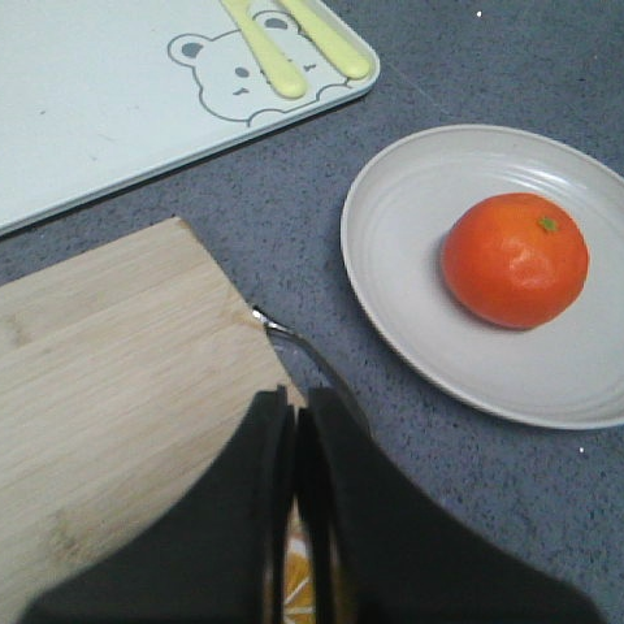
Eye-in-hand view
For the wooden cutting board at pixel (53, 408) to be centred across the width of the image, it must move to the right.
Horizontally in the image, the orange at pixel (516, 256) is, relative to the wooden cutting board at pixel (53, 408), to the right.
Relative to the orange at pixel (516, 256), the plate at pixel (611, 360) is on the right in the image.
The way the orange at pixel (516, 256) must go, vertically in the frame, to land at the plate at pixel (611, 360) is down.
